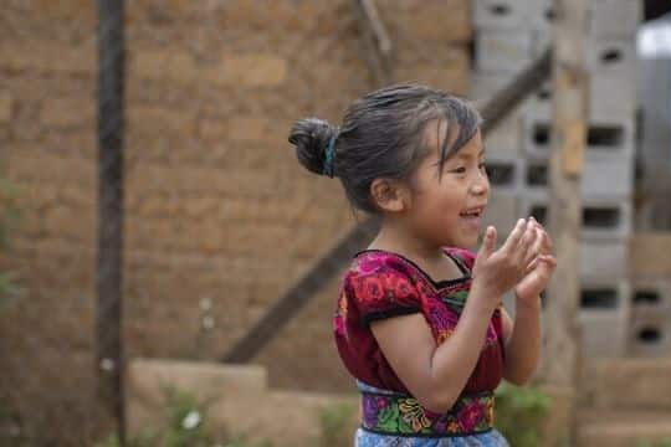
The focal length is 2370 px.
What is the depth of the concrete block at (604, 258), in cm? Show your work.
Endpoints: (579, 258), (627, 258)
Actual span ~ 22.6 cm
Span in the image = 627 - 579 = 48 px
Depth = focal length * actual span / span in the image = 2370 * 22.6 / 48 = 1115.9 cm
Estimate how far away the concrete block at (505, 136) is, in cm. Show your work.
Endpoints: (514, 111), (514, 155)
Actual span ~ 20.1 cm
Span in the image = 155 - 111 = 44 px
Depth = focal length * actual span / span in the image = 2370 * 20.1 / 44 = 1082.7 cm
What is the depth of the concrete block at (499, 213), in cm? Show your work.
Endpoints: (515, 196), (499, 241)
Actual span ~ 21.7 cm
Span in the image = sqrt((515 - 499)**2 + (241 - 196)**2) = 48 px
Depth = focal length * actual span / span in the image = 2370 * 21.7 / 48 = 1071.4 cm
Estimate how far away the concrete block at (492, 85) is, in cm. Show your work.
Endpoints: (470, 77), (513, 77)
Actual span ~ 19.4 cm
Span in the image = 513 - 470 = 43 px
Depth = focal length * actual span / span in the image = 2370 * 19.4 / 43 = 1069.3 cm
